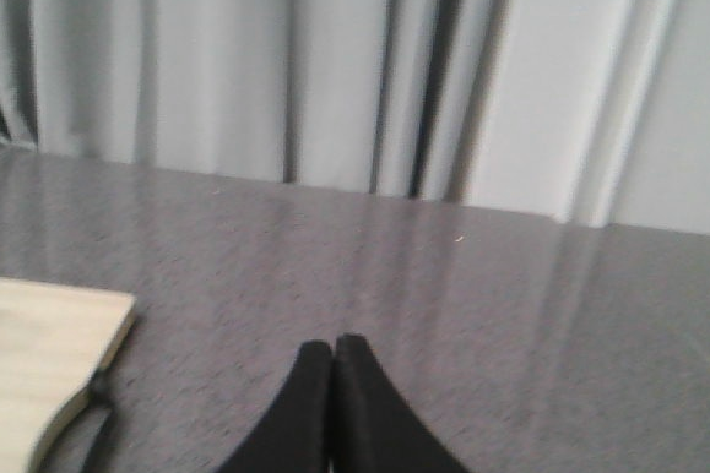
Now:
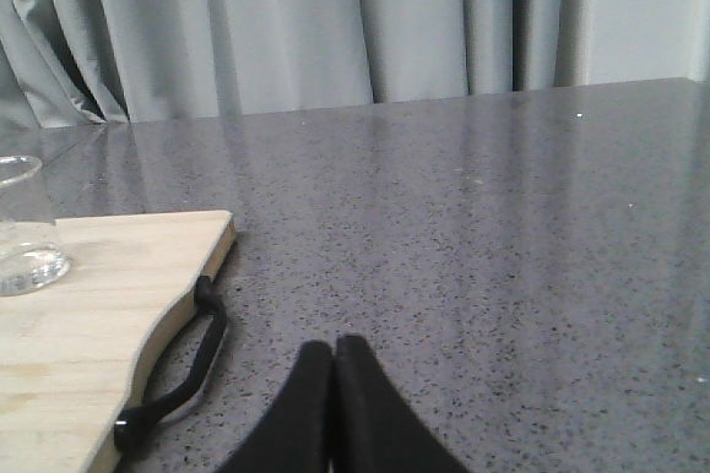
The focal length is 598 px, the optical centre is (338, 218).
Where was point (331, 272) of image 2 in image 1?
[219, 376]
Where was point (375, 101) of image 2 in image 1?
[287, 179]
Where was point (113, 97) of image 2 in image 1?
[26, 124]
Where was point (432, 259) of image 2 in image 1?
hidden
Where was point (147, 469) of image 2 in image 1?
out of view
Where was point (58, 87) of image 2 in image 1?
out of view
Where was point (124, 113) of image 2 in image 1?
[34, 141]
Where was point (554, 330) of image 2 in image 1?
hidden
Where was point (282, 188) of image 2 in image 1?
[186, 268]
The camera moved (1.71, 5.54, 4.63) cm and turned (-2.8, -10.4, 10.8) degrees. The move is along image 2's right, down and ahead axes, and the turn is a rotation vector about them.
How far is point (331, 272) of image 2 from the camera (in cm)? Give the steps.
In image 1: (219, 376)
Lens distortion: small
Without the rotation = (219, 376) rotated by (2.8, 10.4, -10.8) degrees = (357, 352)
Parallax in y = 352 - 272 = 80 px
Pixels from centre = 352 - 218 = 134 px
Depth = (focal length × move down - pixels from centre × move ahead) / parallax = (598 × 5.54 - 134 × 4.63) / 80 = (3312.92 - 620.42) / 80 = 2692.5 / 80 = 33.7 cm
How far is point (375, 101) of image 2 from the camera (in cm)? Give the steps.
In image 1: (287, 179)
Lens distortion: small
Without the rotation = (287, 179) rotated by (2.8, 10.4, -10.8) degrees = (386, 150)
Parallax in y = 150 - 101 = 49 px
Pixels from centre = 150 - 218 = -68 px
Depth = (focal length × move down - pixels from centre × move ahead) / parallax = (598 × 5.54 - (-68) × 4.63) / 49 = (3312.92 - (-314.84)) / 49 = 3627.76 / 49 = 74.0 cm
